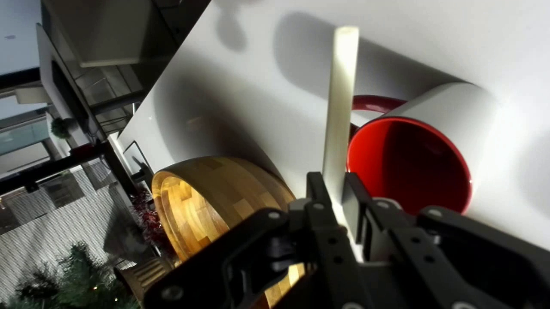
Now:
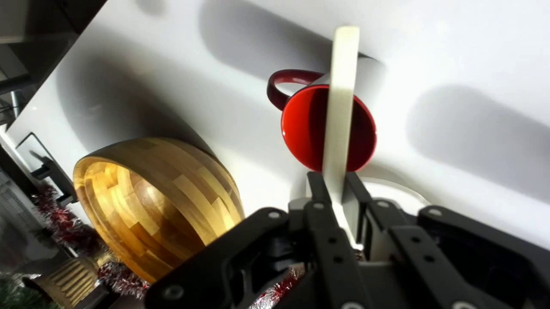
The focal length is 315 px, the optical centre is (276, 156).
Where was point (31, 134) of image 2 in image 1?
[134, 142]
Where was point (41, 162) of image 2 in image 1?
[139, 167]
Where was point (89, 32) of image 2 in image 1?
[179, 55]
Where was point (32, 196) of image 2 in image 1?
[131, 196]
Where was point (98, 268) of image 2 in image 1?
hidden
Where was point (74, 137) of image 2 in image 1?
[165, 148]
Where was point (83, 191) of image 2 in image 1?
[159, 201]
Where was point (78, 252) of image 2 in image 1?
[161, 252]
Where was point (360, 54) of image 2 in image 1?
[456, 79]
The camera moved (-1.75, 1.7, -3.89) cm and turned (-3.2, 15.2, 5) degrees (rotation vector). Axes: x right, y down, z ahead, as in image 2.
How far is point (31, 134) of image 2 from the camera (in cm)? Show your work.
Same point in image 1: (134, 142)
Lens distortion: small
Without the rotation = (134, 142) rotated by (3.2, -15.2, -5) degrees = (14, 139)
Parallax in x = 14 - 31 = -17 px
Pixels from centre = 14 - 276 = -262 px
Depth = (focal length * move right - pixels from centre * move ahead) / parallax = (315 * (-1.75) - (-262) * (-3.89)) / (-17) = (-551.25 - 1019.18) / (-17) = -1570.43 / (-17) = 92.4 cm
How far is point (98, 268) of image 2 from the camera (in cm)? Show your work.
Same point in image 1: hidden, so can't triangulate
Estimated depth ≈ 102.6 cm
